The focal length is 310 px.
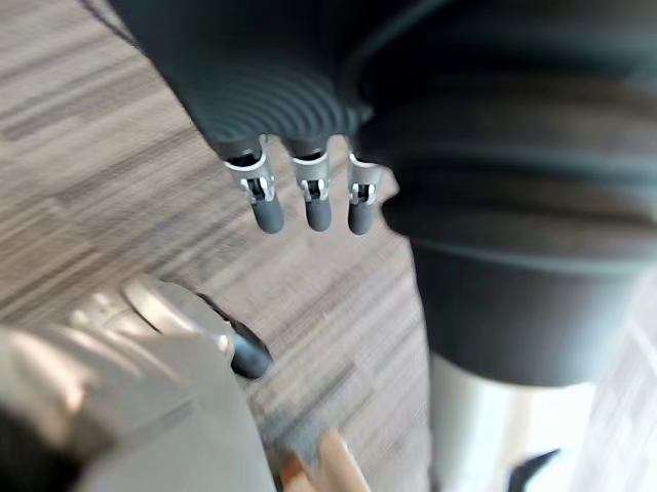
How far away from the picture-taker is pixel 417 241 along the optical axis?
70 mm

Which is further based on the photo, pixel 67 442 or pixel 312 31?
pixel 67 442

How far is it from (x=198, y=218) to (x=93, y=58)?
12.01 inches

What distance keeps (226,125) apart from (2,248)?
1.847 ft

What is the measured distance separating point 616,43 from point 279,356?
567 millimetres

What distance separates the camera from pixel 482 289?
0.214 ft

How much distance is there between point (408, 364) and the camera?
639mm

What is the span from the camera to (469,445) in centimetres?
7.5

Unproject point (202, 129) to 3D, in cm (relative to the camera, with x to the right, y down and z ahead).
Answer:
(-3.9, -3.7, 9.1)

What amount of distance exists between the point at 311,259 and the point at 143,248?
11.00 inches

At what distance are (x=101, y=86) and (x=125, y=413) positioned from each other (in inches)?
21.66

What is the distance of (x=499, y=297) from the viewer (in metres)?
0.064

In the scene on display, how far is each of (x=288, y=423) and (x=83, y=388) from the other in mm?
420

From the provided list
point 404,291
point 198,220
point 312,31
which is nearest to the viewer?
point 312,31

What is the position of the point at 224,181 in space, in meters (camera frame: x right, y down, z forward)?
(-0.202, -0.132, 0.555)

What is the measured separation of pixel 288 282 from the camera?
1.886 ft

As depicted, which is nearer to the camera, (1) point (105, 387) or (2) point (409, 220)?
(2) point (409, 220)

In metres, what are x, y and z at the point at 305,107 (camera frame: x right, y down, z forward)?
(-0.008, -0.037, 0.077)

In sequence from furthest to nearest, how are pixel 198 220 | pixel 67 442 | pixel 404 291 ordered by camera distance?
1. pixel 404 291
2. pixel 198 220
3. pixel 67 442

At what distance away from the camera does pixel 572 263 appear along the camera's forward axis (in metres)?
0.056

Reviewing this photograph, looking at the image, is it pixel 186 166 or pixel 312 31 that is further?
pixel 186 166

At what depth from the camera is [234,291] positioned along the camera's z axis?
53.9cm

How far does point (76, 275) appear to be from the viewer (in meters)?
0.462
